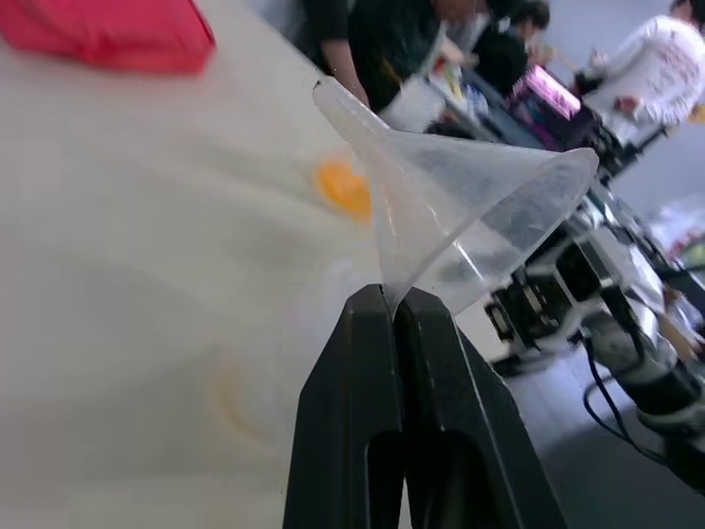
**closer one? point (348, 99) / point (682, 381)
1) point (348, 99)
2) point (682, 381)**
1) point (348, 99)

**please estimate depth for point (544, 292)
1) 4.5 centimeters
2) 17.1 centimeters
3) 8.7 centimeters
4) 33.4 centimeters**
4) 33.4 centimeters

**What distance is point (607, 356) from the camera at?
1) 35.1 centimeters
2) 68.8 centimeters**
1) 35.1 centimeters

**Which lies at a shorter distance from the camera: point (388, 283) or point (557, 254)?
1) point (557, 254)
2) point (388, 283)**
2) point (388, 283)

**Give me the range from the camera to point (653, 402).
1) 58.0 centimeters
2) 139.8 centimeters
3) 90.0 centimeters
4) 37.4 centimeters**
4) 37.4 centimeters

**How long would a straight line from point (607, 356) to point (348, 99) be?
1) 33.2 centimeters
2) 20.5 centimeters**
1) 33.2 centimeters

